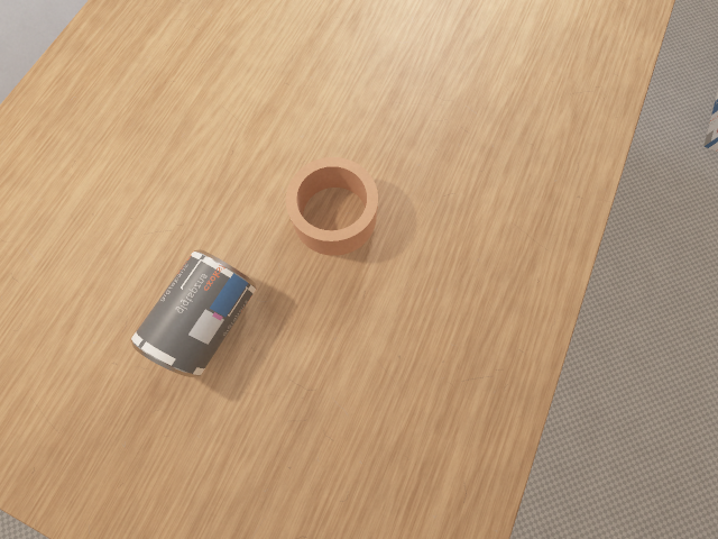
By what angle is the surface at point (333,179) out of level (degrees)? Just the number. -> 90
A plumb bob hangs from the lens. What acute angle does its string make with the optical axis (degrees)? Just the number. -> 16
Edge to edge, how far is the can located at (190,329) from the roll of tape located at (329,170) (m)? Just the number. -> 0.071
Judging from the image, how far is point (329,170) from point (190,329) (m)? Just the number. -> 0.221
